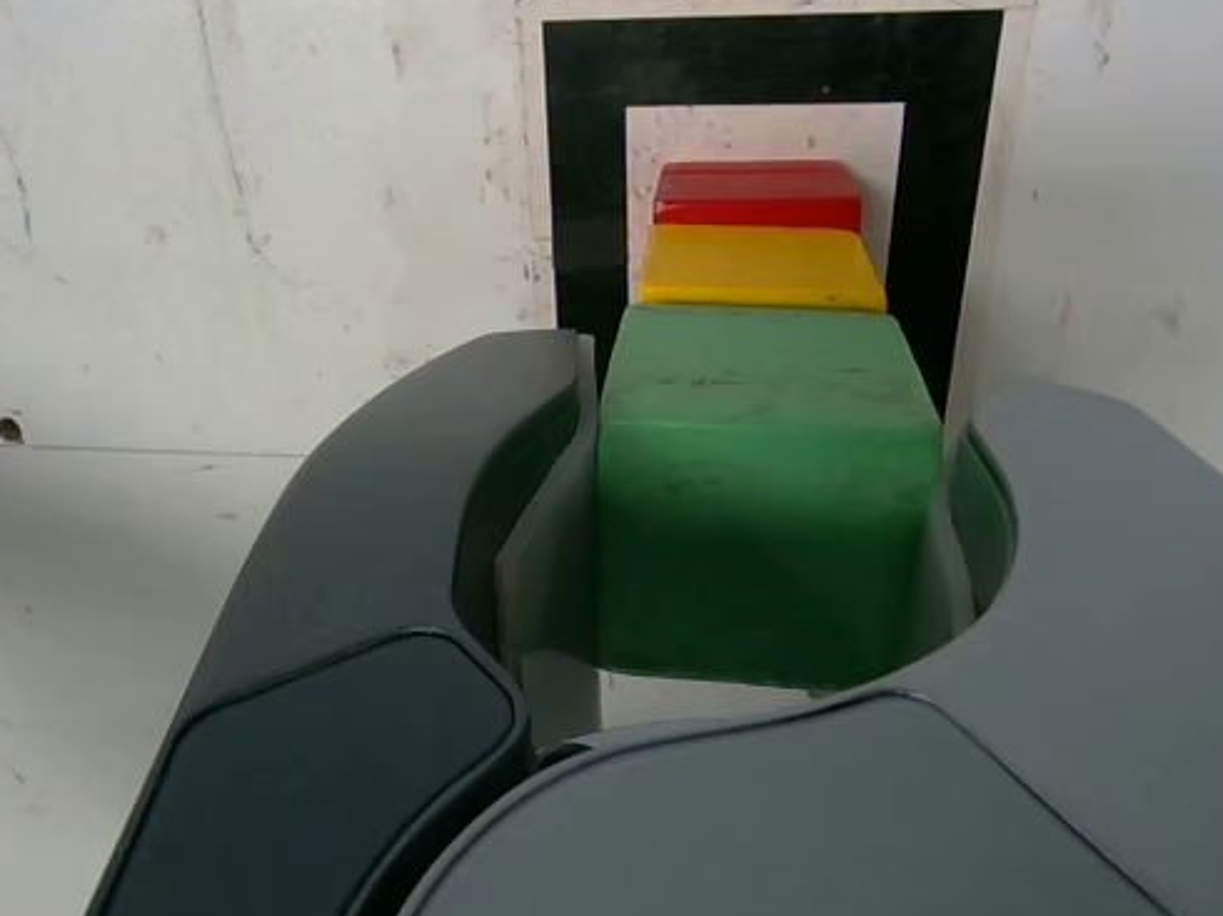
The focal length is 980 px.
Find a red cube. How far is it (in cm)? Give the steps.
Position in the image: (702, 190)
Opposite edges: (657, 188), (859, 196)
Span in the image = √((859 − 657)² + (196 − 188)²) = 202 px
True span ≈ 4.0 cm
Distance = focal length × true span ÷ span in the image = 980 × 4.0 ÷ 202 = 19.4 cm
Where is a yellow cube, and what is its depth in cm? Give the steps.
Position in the image: (697, 265)
Opposite edges: (646, 263), (875, 271)
Span in the image = √((875 − 646)² + (271 − 263)²) = 229 px
True span ≈ 3.7 cm
Distance = focal length × true span ÷ span in the image = 980 × 3.7 ÷ 229 = 15.8 cm
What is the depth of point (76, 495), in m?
0.294
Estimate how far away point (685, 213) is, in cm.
18.8
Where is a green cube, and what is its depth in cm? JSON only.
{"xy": [767, 438], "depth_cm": 10.8}
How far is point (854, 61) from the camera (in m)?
0.207
